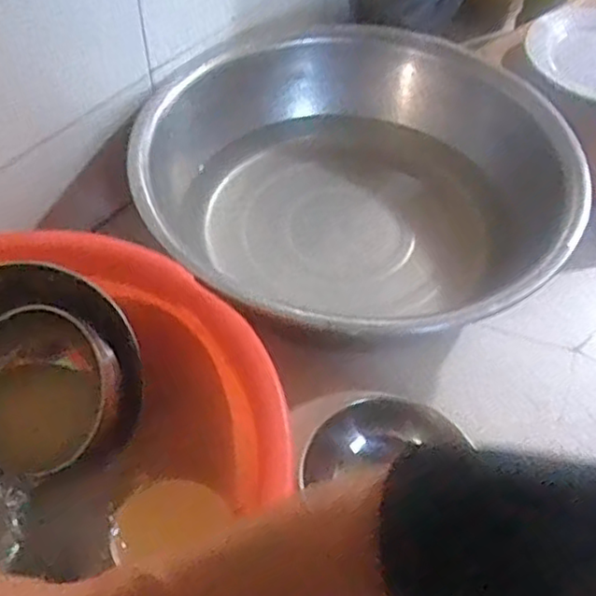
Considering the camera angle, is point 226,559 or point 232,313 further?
point 232,313

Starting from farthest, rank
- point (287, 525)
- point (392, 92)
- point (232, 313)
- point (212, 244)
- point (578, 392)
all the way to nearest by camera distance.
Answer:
1. point (392, 92)
2. point (212, 244)
3. point (578, 392)
4. point (232, 313)
5. point (287, 525)

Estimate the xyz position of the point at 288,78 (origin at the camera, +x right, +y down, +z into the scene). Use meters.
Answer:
(-0.012, -0.261, 0.818)

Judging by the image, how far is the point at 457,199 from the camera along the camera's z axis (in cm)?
80.6

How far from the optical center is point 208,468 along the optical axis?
0.538 m

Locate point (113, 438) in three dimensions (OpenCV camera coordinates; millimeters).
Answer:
(-148, 113, 535)

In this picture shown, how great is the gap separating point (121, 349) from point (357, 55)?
1.558ft

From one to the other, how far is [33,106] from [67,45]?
67 mm

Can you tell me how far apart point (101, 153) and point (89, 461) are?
1.204 ft

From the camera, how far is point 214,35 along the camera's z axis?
0.786 m

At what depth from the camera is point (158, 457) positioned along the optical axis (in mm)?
540

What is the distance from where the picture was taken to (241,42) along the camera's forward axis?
0.829 m

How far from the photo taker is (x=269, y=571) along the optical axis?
1.113ft

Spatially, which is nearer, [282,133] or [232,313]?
[232,313]

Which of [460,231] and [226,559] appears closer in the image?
[226,559]

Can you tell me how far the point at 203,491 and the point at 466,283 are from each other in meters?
0.411

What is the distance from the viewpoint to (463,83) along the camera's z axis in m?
0.805

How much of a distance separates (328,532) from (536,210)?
0.530 metres

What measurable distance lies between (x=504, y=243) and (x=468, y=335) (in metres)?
0.142

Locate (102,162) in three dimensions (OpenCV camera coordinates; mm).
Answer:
(-217, -150, 750)

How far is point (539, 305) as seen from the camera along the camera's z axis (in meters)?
0.716

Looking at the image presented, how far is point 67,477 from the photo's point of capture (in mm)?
512

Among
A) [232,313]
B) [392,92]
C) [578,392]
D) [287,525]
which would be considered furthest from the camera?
[392,92]
